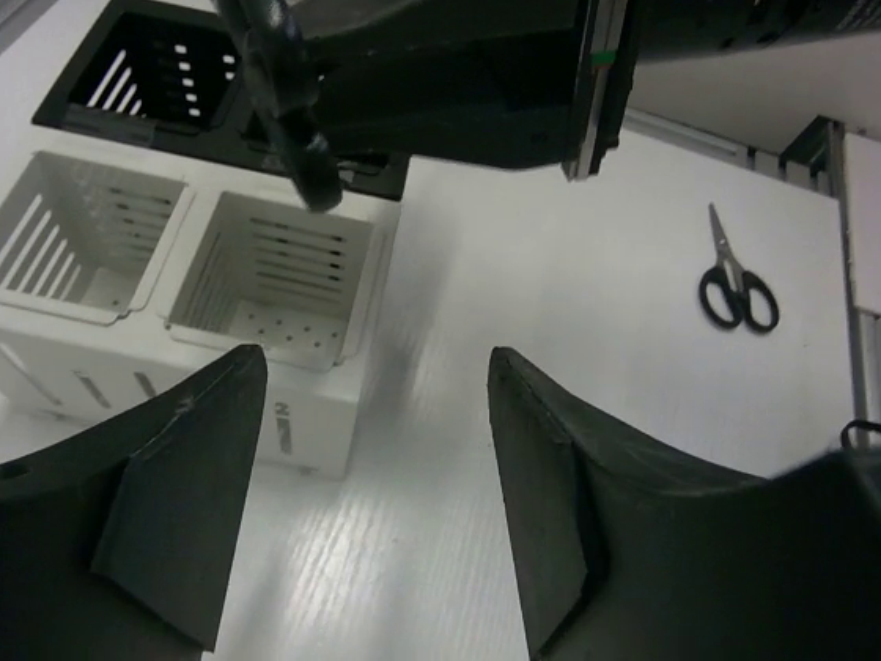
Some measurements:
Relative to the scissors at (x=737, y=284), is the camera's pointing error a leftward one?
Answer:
yes
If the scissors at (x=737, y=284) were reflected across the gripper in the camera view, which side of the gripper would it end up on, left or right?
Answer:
left
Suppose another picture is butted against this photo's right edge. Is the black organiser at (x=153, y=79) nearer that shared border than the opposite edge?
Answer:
no
